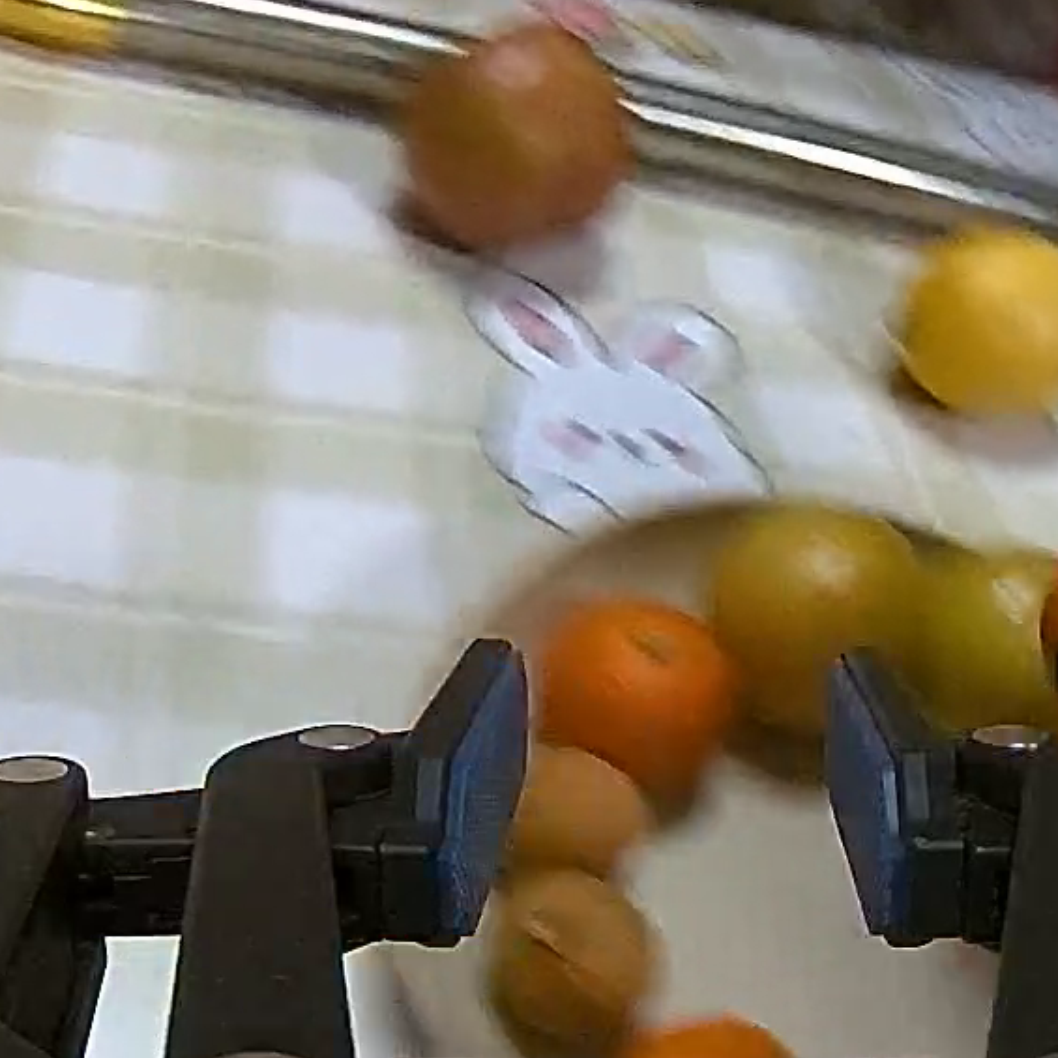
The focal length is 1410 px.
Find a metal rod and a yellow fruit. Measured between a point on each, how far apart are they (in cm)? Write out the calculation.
Metal rod: at (85, 6), depth ~ 38.2 cm
Yellow fruit: at (999, 326), depth ~ 38.3 cm
Difference across the image ~ 28.1 cm
Depth difference = 38.3 - 38.2 = 0.1 cm
Total distance = sqrt(difference across the image**2 + depth difference**2) = sqrt(28.1**2 + 0.1**2) = 28.1 cm
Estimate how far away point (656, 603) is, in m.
0.26
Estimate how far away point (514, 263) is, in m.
0.39
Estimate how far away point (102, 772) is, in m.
0.22
